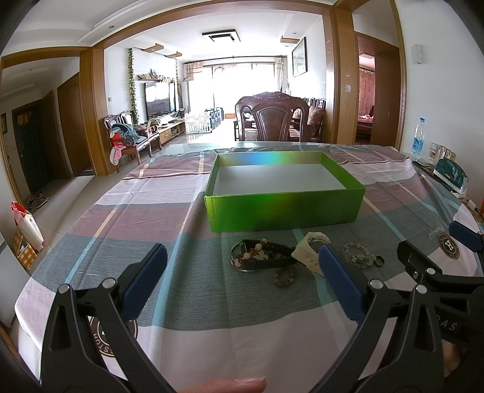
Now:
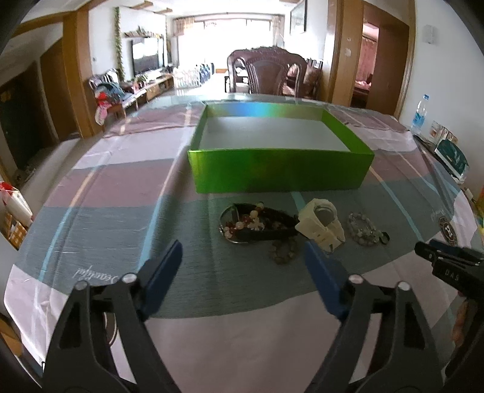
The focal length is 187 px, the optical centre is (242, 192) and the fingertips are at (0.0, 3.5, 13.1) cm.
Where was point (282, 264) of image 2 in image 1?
[283, 288]
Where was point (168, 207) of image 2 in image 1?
[187, 242]
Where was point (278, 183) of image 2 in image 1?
[280, 222]
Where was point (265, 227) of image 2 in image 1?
[269, 258]
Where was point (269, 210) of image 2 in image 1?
[272, 244]
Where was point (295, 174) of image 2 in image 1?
[296, 213]
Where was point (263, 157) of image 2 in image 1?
[268, 200]
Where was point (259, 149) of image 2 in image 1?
[265, 194]
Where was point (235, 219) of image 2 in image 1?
[243, 251]
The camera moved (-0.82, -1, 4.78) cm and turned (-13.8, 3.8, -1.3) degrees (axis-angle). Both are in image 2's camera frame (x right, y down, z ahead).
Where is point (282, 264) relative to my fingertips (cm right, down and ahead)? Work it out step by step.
Match in image 1: (283, 288)
Lens distortion: too large to triangulate
Estimated depth ≈ 19.0 cm
Right of the camera ≈ 4.4 cm
Down from the camera ≈ 7.9 cm
From the fingertips = (right, down, depth) − fingertips = (4.4, 7.9, 19.0) − (0.0, 3.5, 13.1) = (4.4, 4.4, 5.9) cm
Would closing now pinch that exact spot? no
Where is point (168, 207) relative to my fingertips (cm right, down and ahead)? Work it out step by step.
Match in image 1: (187, 242)
Lens distortion: too large to triangulate
Estimated depth ≈ 22.8 cm
Right of the camera ≈ -9.6 cm
Down from the camera ≈ 2.0 cm
From the fingertips = (right, down, depth) − fingertips = (-9.6, 2.0, 22.8) − (0.0, 3.5, 13.1) = (-9.6, -1.5, 9.7) cm
Would closing now pinch that exact spot? no
